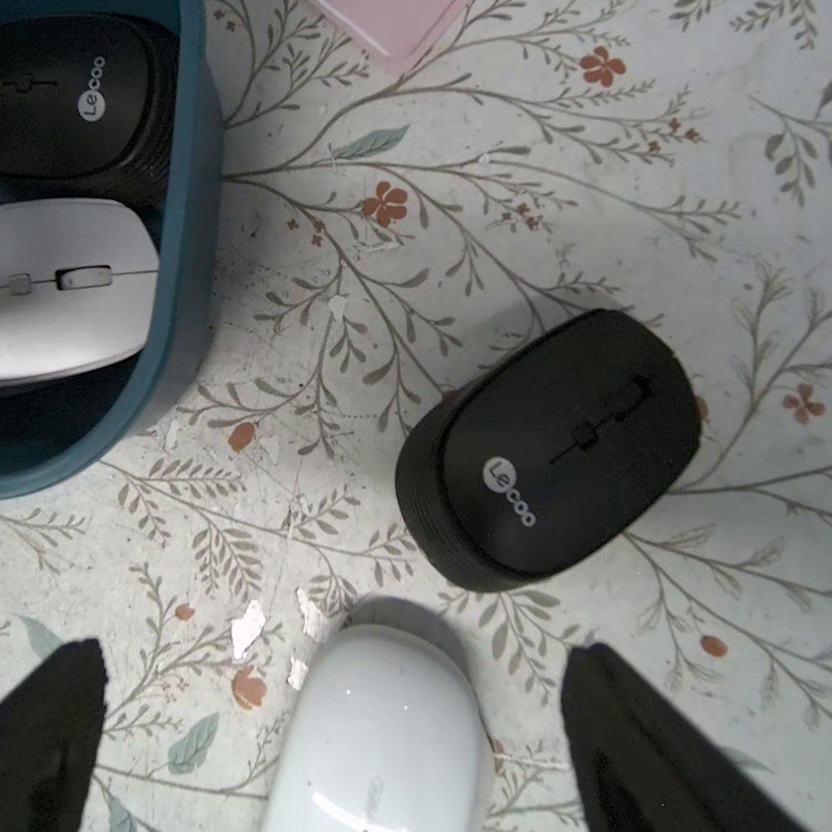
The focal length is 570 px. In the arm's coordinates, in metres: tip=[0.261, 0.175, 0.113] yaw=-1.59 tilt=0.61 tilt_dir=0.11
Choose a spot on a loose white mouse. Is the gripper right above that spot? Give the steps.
Loose white mouse: at (379, 757)
Spot straight below the gripper: (369, 549)
Error right in the picture: about 0.004 m
Error up in the picture: about -0.050 m
Picture right, in the arm's axes = (cos(yaw), sin(yaw)) = (cos(-1.59), sin(-1.59)) = (-0.019, -1.000)
Picture up, in the arm's axes = (-sin(yaw), cos(yaw)) = (1.000, -0.019)
Move = error right * picture right + error up * picture up = 0.004 * (-0.019, -1.000) + (-0.050) * (1.000, -0.019) = (-0.050, -0.003) m
New position = tip + move = (0.261, 0.175) + (-0.050, -0.003) = (0.211, 0.172) m
Distance to move = sqrt((-0.050)^2 + (-0.003)^2) = 0.050 m
Lined up (within 0.02 m)? 0.050 >= 0.02, so no
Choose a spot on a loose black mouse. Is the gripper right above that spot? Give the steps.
Loose black mouse: at (550, 448)
Spot straight below the gripper: (369, 549)
Error right in the picture: about 0.053 m
Error up in the picture: about 0.033 m
Picture right, in the arm's axes = (cos(yaw), sin(yaw)) = (cos(-1.59), sin(-1.59)) = (-0.019, -1.000)
Picture up, in the arm's axes = (-sin(yaw), cos(yaw)) = (1.000, -0.019)
Move = error right * picture right + error up * picture up = 0.053 * (-0.019, -1.000) + 0.033 * (1.000, -0.019) = (0.032, -0.054) m
New position = tip + move = (0.261, 0.175) + (0.032, -0.054) = (0.293, 0.121) m
Distance to move = sqrt(0.032^2 + (-0.054)^2) = 0.063 m
Lined up (within 0.02 m)? 0.063 >= 0.02, so no
